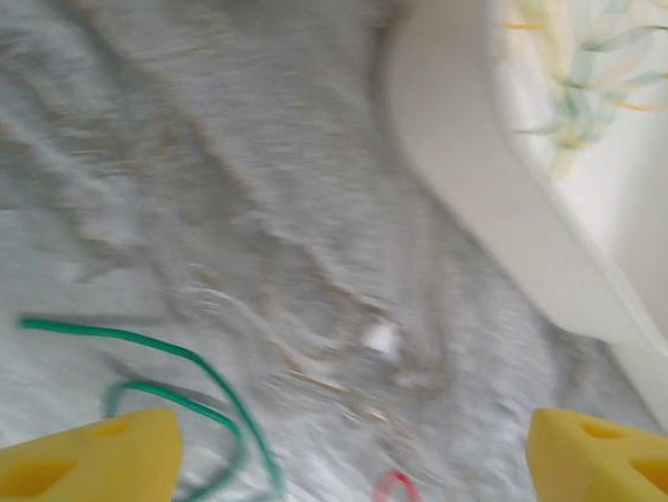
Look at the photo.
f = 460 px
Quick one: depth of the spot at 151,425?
83 millimetres
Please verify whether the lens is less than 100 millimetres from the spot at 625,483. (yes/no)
yes
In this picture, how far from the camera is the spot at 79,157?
151 millimetres
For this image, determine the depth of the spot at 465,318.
261 millimetres
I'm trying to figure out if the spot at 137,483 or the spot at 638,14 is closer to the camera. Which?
the spot at 137,483
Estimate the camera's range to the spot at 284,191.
194 millimetres
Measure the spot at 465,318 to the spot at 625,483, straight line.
203 millimetres
